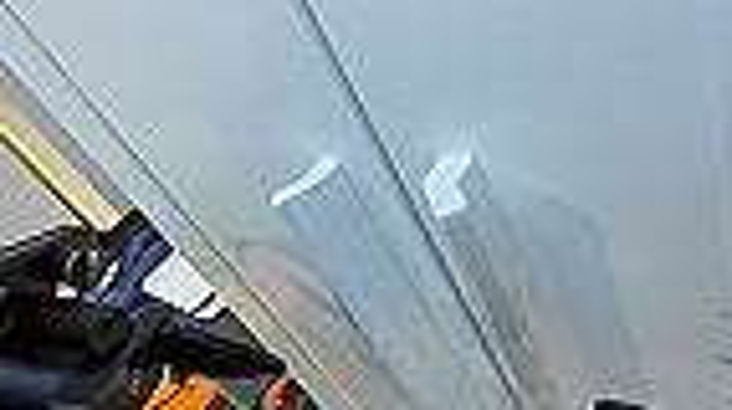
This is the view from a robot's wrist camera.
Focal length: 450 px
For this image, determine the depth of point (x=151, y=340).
The depth is 266mm.
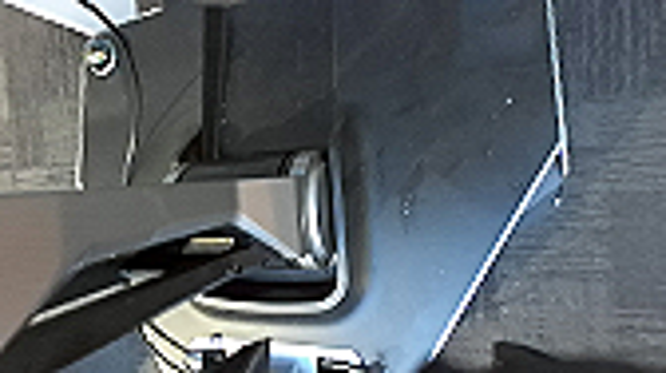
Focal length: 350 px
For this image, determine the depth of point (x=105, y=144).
The depth is 525mm.
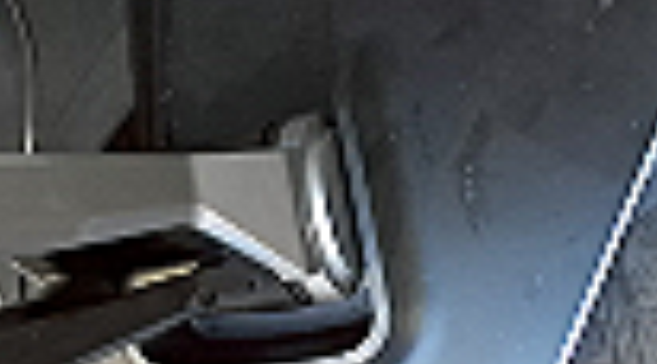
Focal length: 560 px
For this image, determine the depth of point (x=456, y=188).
The depth is 388mm.
